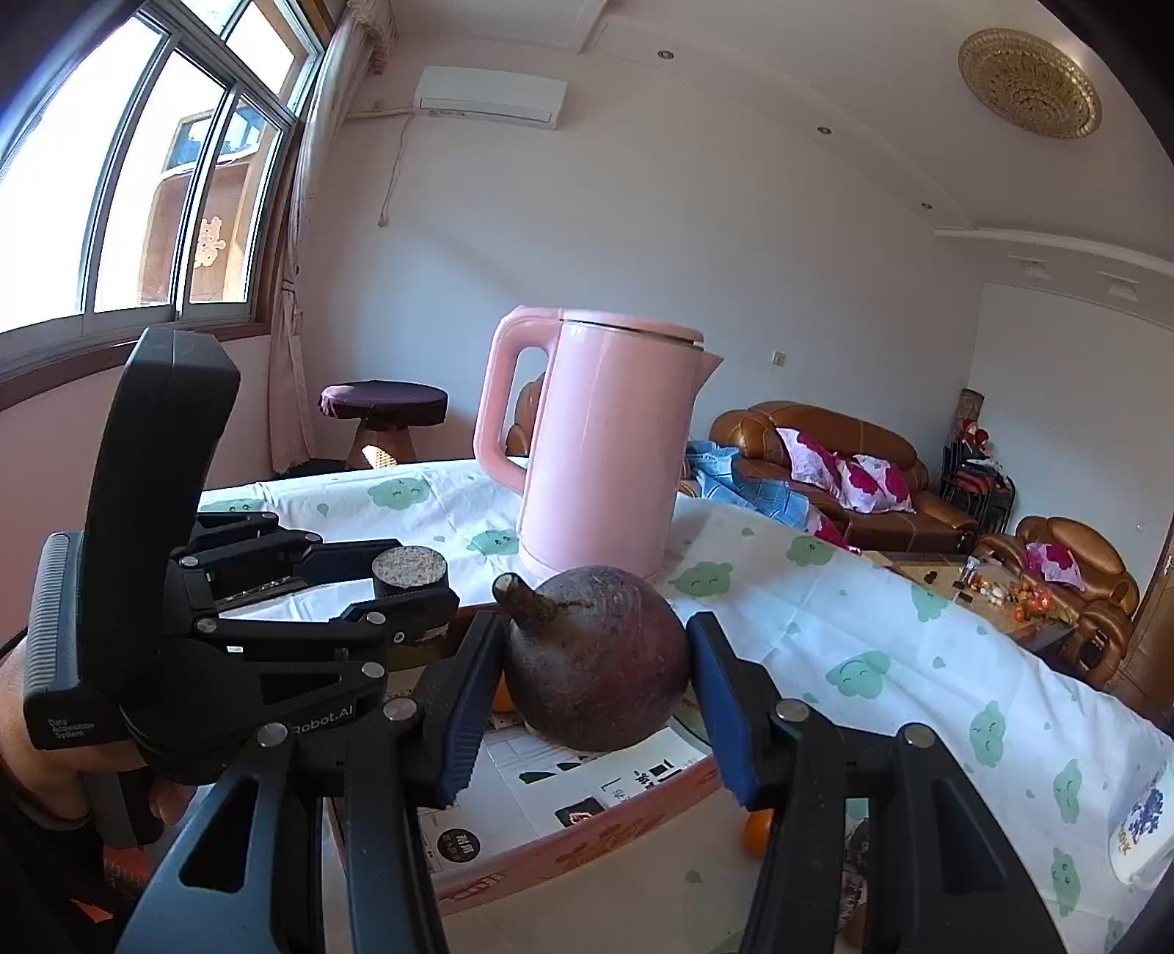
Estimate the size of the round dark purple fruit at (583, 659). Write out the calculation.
True size ≈ 4.4 cm
Edges: (505, 667), (689, 650)
Apparent size = √((689 − 505)² + (667 − 650)²) = 185 px
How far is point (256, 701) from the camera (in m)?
0.083
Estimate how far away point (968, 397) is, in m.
3.162
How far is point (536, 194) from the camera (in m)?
1.993
